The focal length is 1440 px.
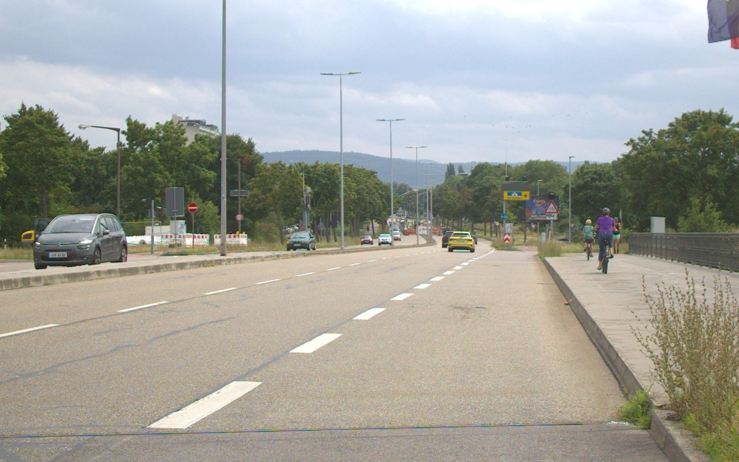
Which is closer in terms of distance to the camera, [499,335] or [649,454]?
[649,454]

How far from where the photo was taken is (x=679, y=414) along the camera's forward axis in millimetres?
10203

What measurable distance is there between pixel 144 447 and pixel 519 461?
2.41 m

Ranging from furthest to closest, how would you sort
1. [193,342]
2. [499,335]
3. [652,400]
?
[499,335], [193,342], [652,400]

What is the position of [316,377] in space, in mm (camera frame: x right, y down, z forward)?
(-497, 1366, 13493)

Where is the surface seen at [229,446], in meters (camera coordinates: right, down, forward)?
(-0.91, 1.40, 9.41)

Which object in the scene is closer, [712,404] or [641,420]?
[712,404]

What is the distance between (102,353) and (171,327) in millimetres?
3973

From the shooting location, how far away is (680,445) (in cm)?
914

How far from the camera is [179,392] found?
1217cm

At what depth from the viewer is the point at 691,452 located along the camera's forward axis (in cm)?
879

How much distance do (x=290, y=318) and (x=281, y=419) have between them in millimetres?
10826

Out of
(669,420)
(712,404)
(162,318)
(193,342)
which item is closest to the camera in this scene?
(712,404)

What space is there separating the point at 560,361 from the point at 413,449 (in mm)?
6625

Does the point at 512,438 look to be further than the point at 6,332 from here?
No

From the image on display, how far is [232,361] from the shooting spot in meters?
14.9

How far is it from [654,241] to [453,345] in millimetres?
51555

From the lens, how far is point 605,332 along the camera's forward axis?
19.1 meters

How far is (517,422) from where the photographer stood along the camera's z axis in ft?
36.3

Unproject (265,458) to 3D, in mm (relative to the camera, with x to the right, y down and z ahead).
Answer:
(-648, 1413, 8997)

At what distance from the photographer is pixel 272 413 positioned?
1106 cm

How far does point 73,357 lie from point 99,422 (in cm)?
480

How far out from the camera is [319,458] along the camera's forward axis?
29.9 ft
